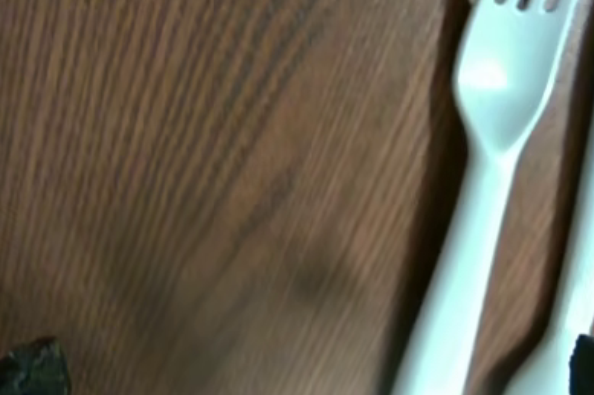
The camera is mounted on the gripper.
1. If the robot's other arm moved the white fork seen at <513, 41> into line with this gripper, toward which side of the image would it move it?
Left
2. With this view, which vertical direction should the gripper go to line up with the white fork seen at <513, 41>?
Up
